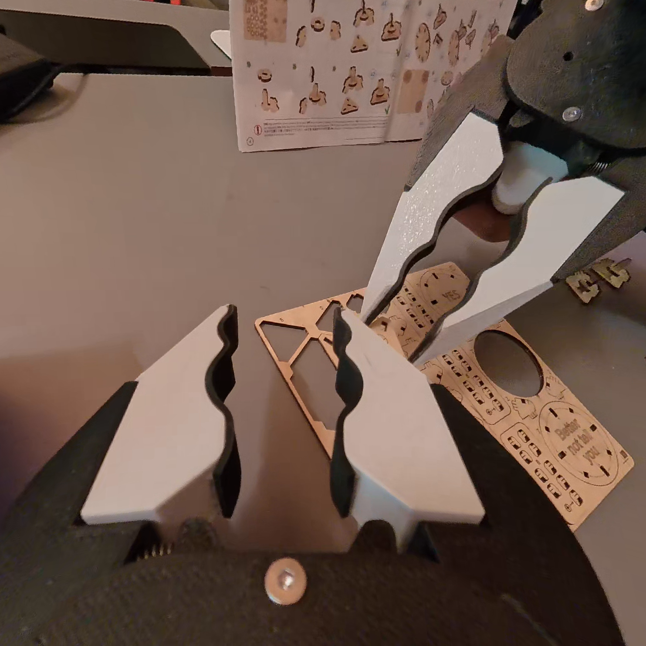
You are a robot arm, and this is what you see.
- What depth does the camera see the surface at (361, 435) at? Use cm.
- I'd estimate 7.8 cm.
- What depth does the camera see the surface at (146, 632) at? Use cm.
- I'd estimate 4.1 cm.
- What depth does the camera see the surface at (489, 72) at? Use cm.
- I'd estimate 16.3 cm.
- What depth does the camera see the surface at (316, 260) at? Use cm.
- I'd estimate 25.9 cm.
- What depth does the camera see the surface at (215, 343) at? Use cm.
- I'd estimate 10.4 cm.
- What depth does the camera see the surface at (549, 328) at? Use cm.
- I'd estimate 30.1 cm.
